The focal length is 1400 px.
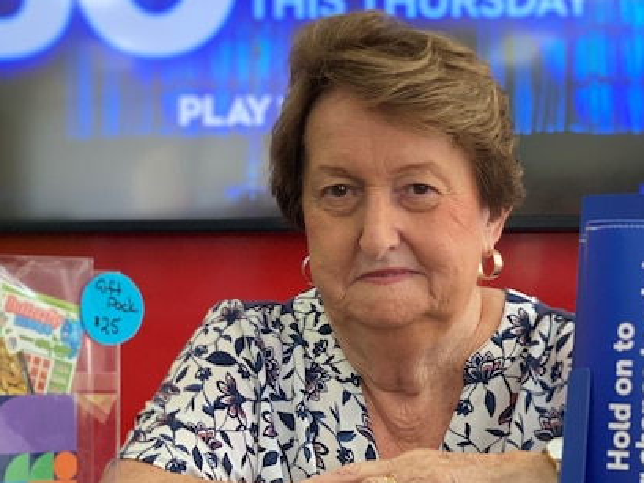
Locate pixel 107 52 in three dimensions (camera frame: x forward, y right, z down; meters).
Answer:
(3.16, -0.49, -0.43)

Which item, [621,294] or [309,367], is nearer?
[621,294]

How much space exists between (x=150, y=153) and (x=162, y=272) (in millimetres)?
282

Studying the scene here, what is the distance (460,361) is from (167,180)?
4.49 ft

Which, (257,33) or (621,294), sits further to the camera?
(257,33)

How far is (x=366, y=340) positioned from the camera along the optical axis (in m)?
1.88

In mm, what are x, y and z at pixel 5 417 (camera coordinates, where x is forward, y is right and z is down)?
(1120, -256, 143)

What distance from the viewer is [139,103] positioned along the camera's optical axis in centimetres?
316

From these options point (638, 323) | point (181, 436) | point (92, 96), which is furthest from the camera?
point (92, 96)

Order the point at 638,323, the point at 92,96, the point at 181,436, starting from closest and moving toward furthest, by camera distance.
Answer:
the point at 638,323
the point at 181,436
the point at 92,96

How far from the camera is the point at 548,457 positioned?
1430 millimetres

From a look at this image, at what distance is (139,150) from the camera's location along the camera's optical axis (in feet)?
10.4

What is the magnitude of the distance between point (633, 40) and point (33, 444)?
2365mm

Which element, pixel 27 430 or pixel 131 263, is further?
pixel 131 263

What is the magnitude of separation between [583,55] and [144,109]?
3.27ft

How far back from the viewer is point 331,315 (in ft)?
6.18

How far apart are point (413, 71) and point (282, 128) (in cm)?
24

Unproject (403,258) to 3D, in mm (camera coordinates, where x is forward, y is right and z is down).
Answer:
(1783, 102, 22)

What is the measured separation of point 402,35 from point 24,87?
150 cm

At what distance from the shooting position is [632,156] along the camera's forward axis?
3.20 meters

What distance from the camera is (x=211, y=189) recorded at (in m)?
3.16

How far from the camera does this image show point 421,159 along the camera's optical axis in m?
1.81

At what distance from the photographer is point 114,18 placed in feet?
10.4
